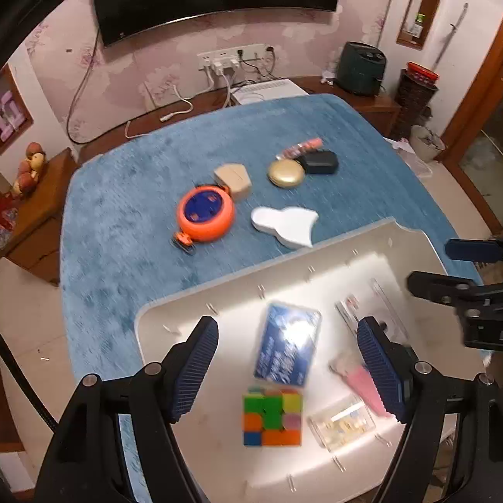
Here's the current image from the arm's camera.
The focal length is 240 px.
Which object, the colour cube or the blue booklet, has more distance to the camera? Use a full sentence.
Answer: Checking the colour cube against the blue booklet, the farther from the camera turns out to be the blue booklet.
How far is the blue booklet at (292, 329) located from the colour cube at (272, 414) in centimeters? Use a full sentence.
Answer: The vector from the blue booklet at (292, 329) to the colour cube at (272, 414) has a length of 9.0 centimetres.
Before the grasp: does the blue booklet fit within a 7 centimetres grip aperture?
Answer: Yep.
